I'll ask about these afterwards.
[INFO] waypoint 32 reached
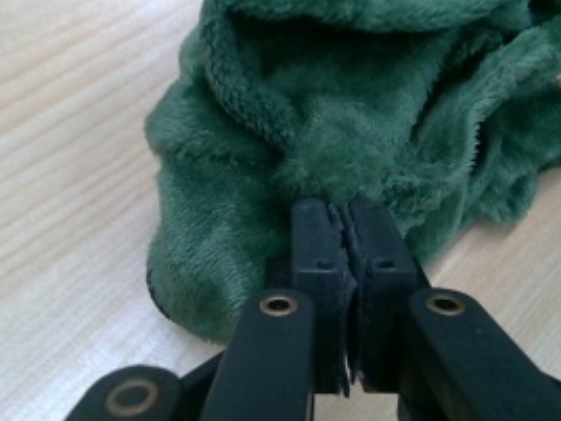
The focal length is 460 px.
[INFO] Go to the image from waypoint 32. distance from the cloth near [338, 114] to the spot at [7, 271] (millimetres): 121
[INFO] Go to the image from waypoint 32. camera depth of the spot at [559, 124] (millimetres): 158
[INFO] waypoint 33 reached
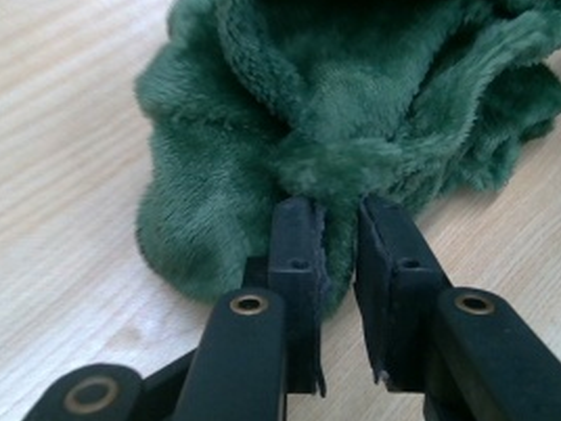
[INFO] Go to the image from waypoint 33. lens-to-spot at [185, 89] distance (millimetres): 112
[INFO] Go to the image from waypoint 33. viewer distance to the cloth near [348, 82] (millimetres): 122
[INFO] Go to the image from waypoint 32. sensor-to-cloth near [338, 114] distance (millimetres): 98
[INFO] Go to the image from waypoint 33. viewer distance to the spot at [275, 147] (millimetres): 106
